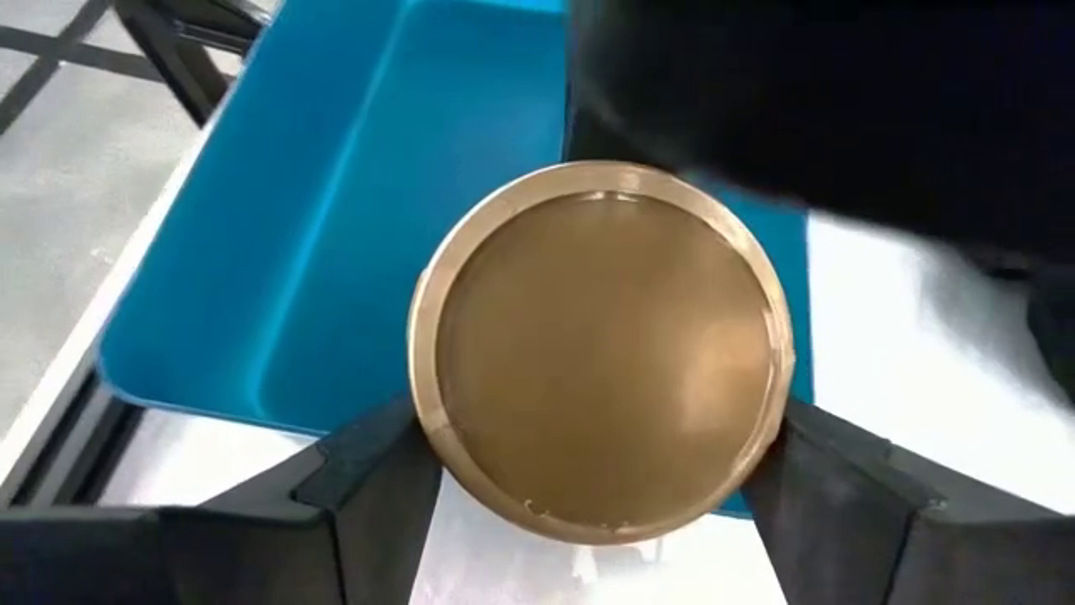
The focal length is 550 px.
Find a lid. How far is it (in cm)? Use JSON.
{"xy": [602, 355], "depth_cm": 8.7}
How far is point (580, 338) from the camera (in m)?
0.087
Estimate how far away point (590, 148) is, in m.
0.102
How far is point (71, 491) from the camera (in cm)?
18.0
